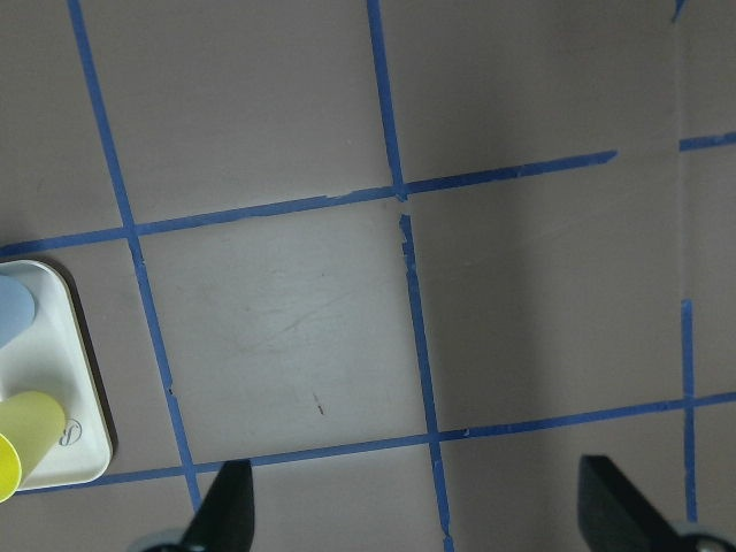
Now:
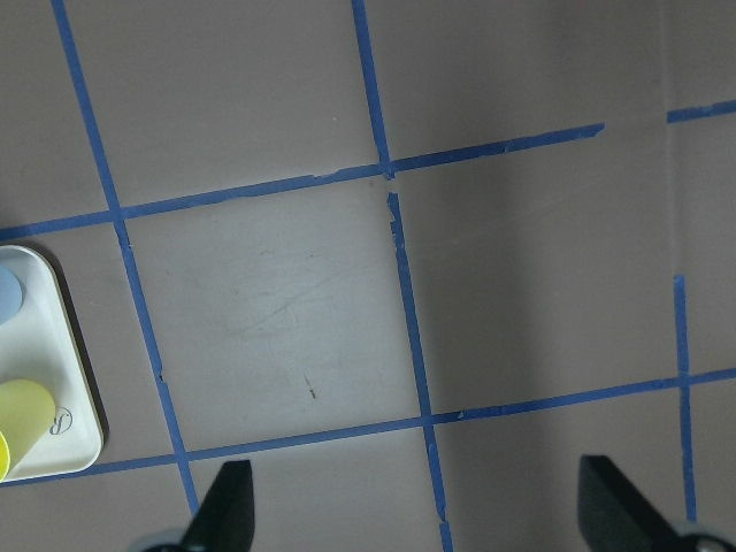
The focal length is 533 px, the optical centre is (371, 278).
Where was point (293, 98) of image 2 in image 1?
[308, 119]
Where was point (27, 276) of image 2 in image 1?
[40, 290]
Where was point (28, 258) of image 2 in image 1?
[41, 272]
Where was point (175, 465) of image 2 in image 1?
[183, 477]
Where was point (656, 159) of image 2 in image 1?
[666, 186]
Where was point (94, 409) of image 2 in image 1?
[105, 422]
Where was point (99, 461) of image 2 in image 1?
[108, 472]
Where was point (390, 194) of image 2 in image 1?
[402, 216]
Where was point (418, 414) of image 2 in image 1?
[424, 431]
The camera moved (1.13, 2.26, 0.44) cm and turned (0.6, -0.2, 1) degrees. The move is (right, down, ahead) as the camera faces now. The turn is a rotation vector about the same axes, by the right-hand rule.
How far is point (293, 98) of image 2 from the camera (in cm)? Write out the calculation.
In image 1: (308, 119)
Lens distortion: small
With the camera's turn undone = (308, 119) rotated by (-0.6, 0.2, -1) degrees = (307, 126)
Disparity in y = 126 - 98 = 28 px
Pixels from centre = 126 - 278 = -152 px
Depth = (focal length · move down - pixels from centre · move ahead) / disparity = (533 · 2.26 - (-152) · 0.44) / 28 = (1204.58 - (-66.88)) / 28 = 1271.46 / 28 = 45.4 cm
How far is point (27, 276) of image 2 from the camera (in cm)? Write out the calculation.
In image 1: (40, 290)
Lens distortion: small
With the camera's turn undone = (40, 290) rotated by (-0.6, 0.2, -1) degrees = (43, 301)
Disparity in y = 301 - 276 = 25 px
Pixels from centre = 301 - 278 = 23 px
Depth = (focal length · move down - pixels from centre · move ahead) / disparity = (533 · 2.26 - 23 · 0.44) / 25 = (1204.58 - 10.12) / 25 = 1194.46 / 25 = 47.8 cm
